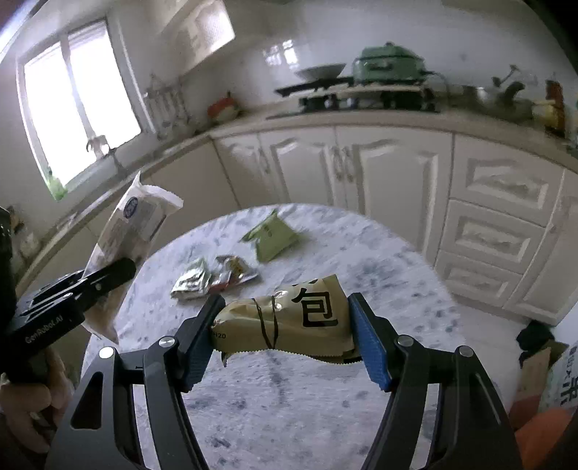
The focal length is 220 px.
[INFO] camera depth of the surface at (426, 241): 0.712 m
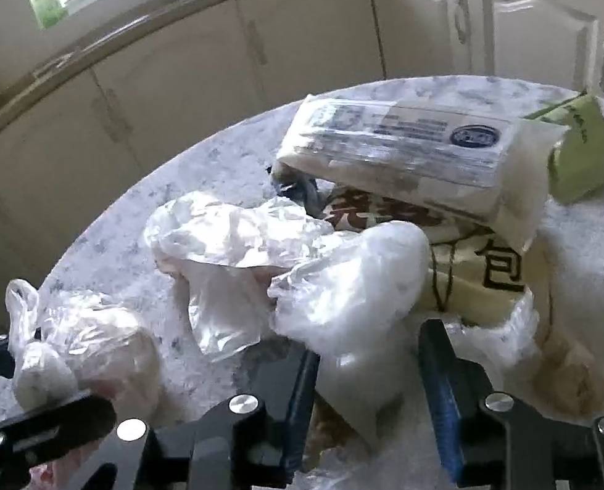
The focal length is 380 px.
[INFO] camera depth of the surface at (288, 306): 0.118 m
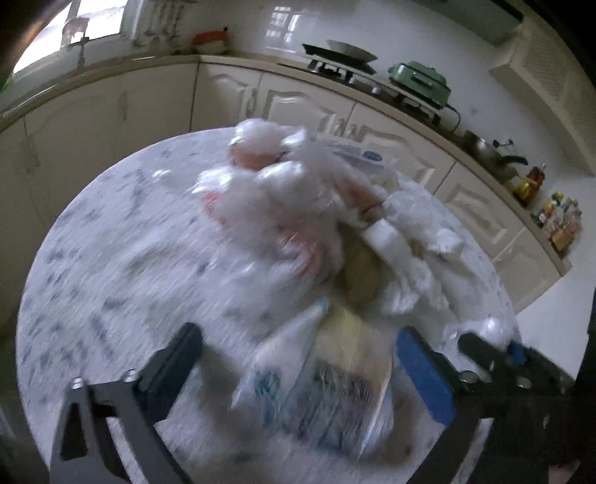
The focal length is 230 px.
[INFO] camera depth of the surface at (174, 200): 0.211 m
